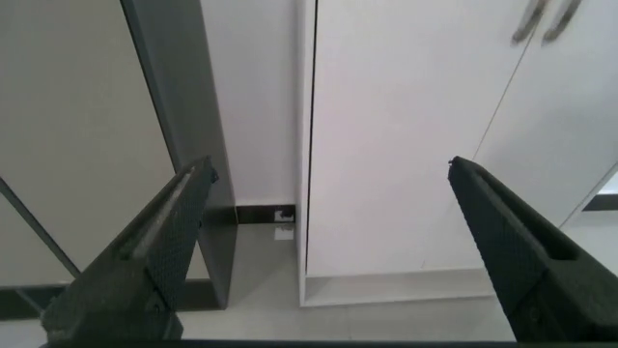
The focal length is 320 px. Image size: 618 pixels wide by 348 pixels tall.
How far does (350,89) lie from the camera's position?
0.366 m

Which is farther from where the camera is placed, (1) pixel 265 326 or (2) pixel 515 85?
(1) pixel 265 326

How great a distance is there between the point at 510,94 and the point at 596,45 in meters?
0.093

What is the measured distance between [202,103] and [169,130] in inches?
4.82

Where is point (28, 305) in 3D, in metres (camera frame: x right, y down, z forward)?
(-0.538, 0.244, 0.606)

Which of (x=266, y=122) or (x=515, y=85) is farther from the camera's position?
(x=266, y=122)

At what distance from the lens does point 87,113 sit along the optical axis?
0.371 m

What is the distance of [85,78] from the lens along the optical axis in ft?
1.126

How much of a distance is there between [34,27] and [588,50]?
0.582 metres

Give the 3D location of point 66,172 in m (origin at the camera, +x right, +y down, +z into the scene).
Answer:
(-0.327, -0.009, 0.425)

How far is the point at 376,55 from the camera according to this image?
34.0 cm

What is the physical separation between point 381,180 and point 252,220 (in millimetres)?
398

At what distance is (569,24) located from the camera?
329mm

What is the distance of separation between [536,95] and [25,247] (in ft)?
2.593

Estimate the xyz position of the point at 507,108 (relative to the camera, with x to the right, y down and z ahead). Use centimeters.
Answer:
(24.9, -8.8, 39.1)

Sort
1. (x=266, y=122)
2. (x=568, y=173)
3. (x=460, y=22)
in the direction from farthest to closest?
(x=266, y=122) → (x=568, y=173) → (x=460, y=22)

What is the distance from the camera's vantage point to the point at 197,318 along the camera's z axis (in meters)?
0.596

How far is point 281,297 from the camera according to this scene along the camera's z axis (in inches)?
24.75

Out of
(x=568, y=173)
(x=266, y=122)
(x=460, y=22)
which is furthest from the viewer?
(x=266, y=122)

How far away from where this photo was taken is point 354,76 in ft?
1.165

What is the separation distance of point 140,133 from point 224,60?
10.05 inches

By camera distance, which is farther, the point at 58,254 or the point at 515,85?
the point at 58,254

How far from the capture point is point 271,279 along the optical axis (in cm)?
65.3
